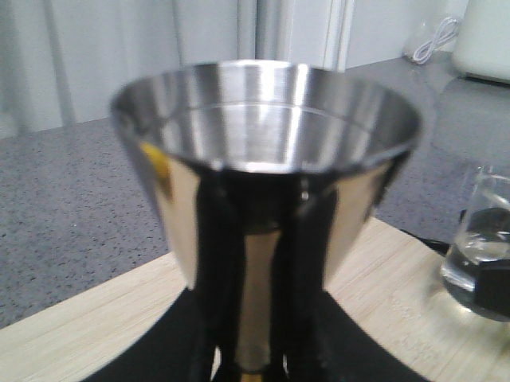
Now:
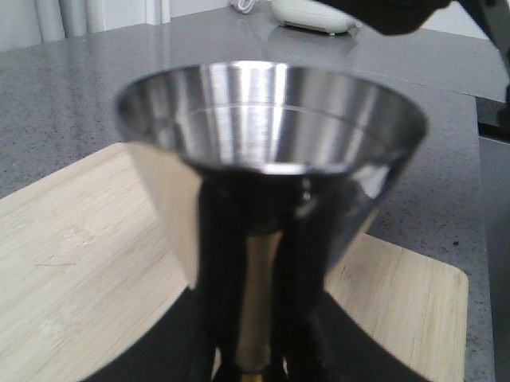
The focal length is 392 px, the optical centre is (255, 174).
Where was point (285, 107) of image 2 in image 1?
moved
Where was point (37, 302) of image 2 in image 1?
hidden
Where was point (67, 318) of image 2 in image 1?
hidden
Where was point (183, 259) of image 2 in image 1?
on the gripper
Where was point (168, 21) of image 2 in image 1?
[343, 71]
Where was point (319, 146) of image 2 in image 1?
moved
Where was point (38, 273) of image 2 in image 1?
hidden
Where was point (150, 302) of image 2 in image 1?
hidden
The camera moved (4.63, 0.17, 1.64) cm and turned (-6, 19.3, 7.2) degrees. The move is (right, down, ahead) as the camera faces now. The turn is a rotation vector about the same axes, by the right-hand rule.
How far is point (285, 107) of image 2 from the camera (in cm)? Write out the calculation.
In image 1: it moved, so can't triangulate
Depth by eye ≈ 11.3 cm
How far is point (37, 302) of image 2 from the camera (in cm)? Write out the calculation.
In image 1: hidden, so can't triangulate
Depth by eye ≈ 19.2 cm
